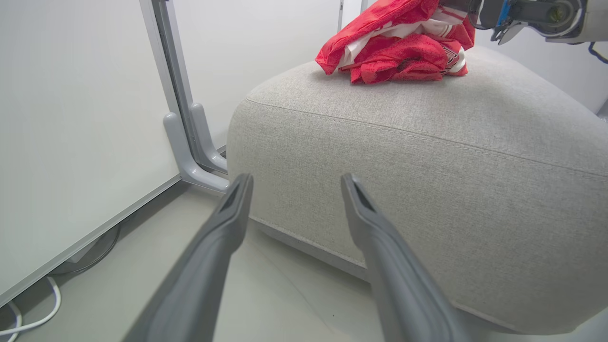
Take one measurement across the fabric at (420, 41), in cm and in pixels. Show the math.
True span ≈ 21.5 cm
Edges: (327, 41), (473, 41)
Span in pixels = 473 − 327 = 146 px
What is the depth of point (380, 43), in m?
0.31
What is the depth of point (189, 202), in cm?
64.4
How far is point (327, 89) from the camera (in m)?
0.34
